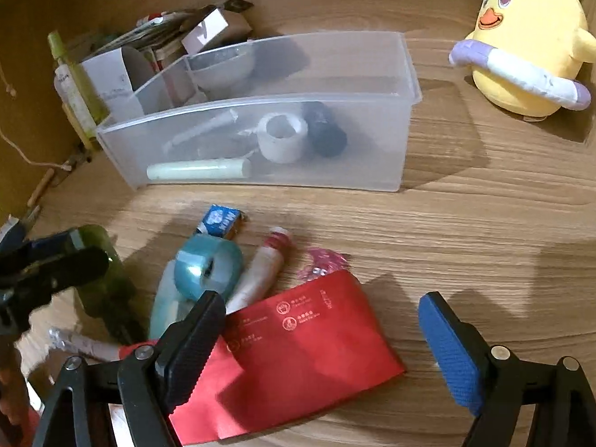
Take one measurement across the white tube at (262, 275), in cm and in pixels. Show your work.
Physical size ≈ 1.6 cm
Edge pixels: (248, 267), (273, 282)
Size in pixels = √((273 - 248)² + (282 - 267)²) = 29 px
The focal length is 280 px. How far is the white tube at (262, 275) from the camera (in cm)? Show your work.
Distance from the camera = focal length × physical size / size in pixels = 280 × 1.6 / 29 = 15.4 cm
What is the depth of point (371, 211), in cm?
17.9
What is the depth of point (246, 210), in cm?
19.4
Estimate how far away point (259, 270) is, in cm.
14.8
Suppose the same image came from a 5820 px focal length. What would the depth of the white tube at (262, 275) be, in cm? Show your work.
Distance from the camera = focal length × physical size / size in pixels = 5820 × 1.6 / 29 = 321.1 cm
